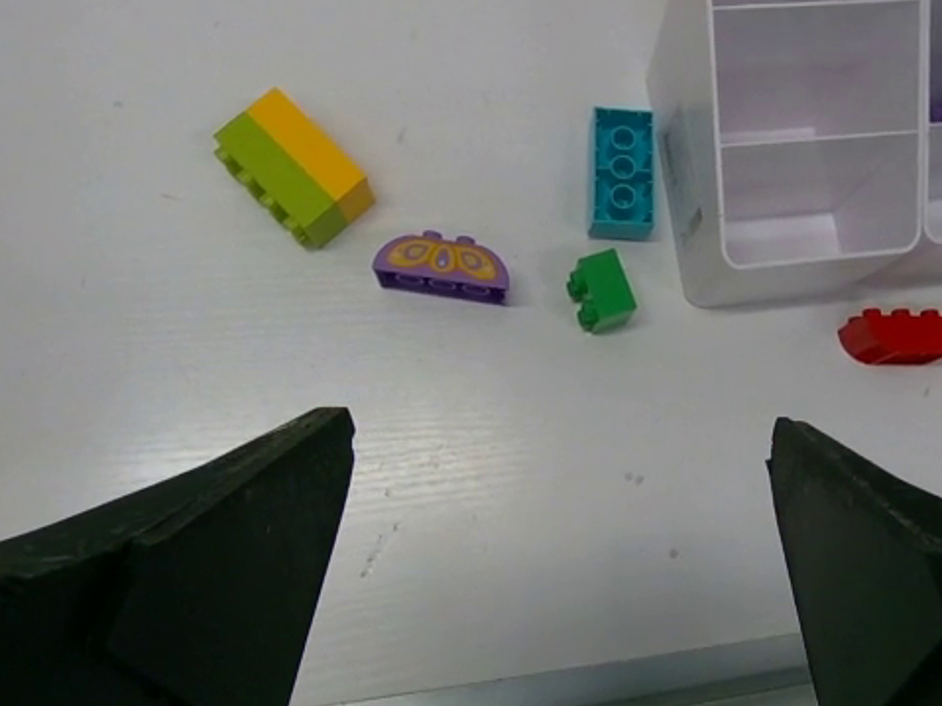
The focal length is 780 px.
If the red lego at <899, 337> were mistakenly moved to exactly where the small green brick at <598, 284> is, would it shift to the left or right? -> Left
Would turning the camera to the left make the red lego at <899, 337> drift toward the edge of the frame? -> Yes
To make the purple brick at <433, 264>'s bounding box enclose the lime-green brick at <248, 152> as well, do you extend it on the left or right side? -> Left
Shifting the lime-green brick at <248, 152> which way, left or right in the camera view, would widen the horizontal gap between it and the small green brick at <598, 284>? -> Left
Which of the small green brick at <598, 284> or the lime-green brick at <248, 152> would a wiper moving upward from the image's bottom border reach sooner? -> The small green brick
